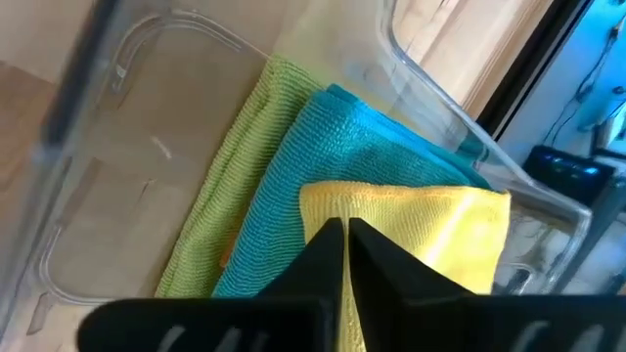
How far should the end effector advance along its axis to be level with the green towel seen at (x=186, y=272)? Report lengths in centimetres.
3.4 cm

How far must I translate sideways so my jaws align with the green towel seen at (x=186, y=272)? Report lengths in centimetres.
left 7.4 cm

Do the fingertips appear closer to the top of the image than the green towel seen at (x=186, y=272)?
yes

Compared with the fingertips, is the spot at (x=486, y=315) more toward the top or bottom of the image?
bottom

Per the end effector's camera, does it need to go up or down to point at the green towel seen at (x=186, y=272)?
down

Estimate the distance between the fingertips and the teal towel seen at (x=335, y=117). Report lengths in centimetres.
4.5 cm

